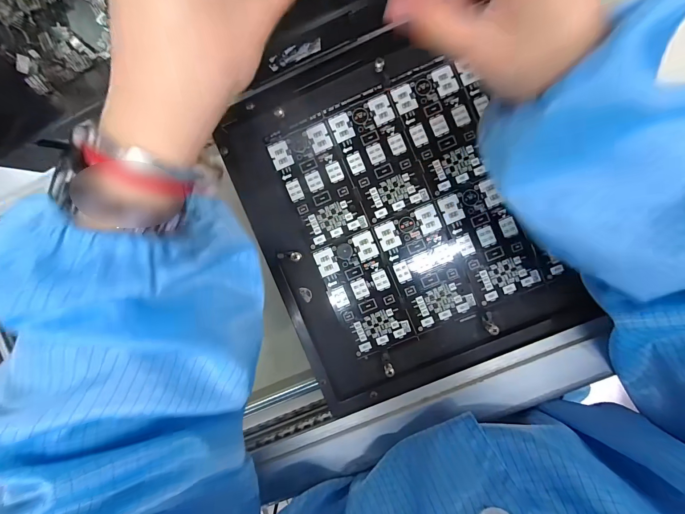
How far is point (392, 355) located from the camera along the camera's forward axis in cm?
27.8

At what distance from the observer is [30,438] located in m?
0.162

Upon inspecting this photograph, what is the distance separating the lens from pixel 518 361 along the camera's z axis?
0.266 m

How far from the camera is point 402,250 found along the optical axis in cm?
27.6

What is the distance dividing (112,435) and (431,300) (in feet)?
0.771

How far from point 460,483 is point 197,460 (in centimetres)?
15.7

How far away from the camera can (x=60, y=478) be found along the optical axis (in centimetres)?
15.2

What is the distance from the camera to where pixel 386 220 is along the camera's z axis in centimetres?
27.6

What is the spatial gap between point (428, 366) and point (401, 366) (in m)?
0.023

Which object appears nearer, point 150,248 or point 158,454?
point 150,248

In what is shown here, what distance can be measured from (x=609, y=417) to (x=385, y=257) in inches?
8.21

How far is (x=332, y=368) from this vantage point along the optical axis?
28.1 cm

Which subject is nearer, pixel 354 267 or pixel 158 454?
pixel 158 454

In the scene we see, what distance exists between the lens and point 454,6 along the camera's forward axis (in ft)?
0.500

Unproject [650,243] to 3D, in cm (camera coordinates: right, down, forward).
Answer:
(16.2, -0.7, 16.9)

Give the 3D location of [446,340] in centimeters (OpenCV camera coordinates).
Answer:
(8.9, 7.1, 27.5)

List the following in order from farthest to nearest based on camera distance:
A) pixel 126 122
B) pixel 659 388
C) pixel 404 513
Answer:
pixel 659 388
pixel 404 513
pixel 126 122

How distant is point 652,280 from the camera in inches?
6.98

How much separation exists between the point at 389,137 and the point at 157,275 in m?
0.210

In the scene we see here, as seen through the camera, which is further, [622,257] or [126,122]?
[622,257]

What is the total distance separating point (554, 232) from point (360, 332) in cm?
16.3

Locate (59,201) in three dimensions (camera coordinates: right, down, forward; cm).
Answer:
(-11.7, -2.3, 13.3)

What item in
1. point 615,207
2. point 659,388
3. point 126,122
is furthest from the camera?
point 659,388
